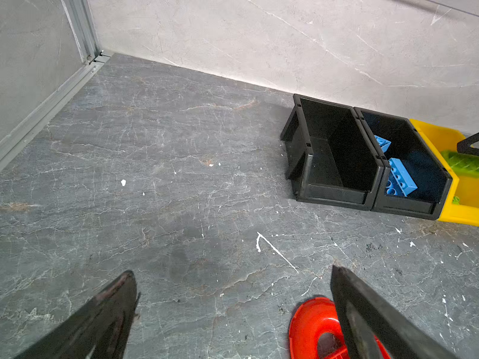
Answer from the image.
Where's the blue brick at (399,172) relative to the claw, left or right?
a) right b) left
a)
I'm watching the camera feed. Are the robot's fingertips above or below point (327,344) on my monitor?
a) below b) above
b)
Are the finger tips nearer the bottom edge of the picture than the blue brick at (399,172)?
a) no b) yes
b)
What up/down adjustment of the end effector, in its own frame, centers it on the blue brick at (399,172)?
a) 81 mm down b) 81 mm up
a)
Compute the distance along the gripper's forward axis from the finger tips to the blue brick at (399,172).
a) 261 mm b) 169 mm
a)
